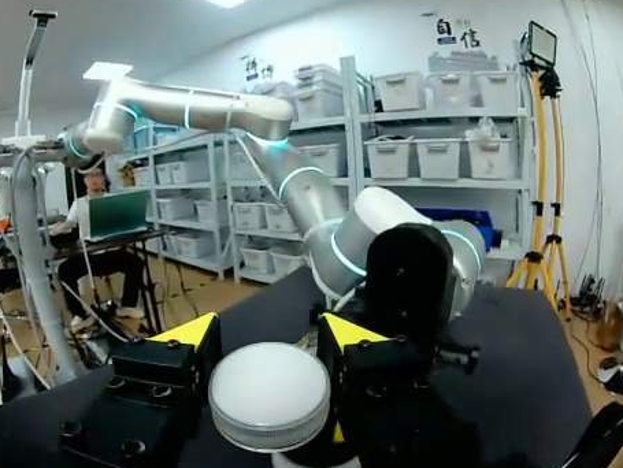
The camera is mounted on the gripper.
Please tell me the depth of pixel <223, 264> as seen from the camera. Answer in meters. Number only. 2.60
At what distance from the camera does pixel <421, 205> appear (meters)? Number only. 2.10
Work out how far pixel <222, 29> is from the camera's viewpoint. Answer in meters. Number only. 2.37
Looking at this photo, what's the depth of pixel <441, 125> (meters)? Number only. 1.83
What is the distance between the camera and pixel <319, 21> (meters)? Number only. 2.14
